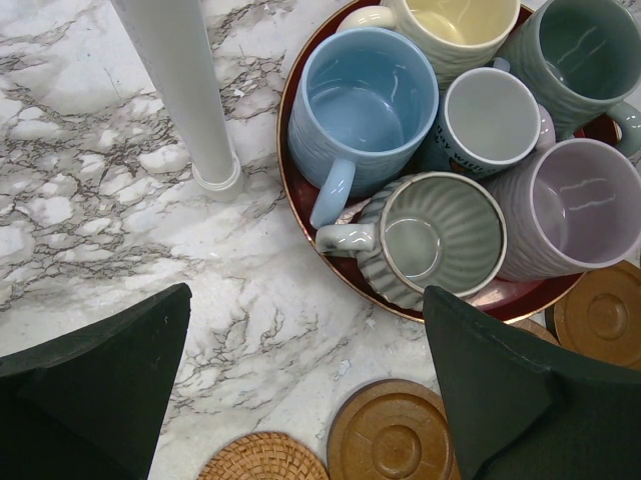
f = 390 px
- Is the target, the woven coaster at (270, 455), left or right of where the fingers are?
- Left
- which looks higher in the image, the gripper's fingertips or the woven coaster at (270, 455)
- The gripper's fingertips
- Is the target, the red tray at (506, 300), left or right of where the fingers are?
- Right
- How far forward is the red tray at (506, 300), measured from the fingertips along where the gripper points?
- 9.6 centimetres
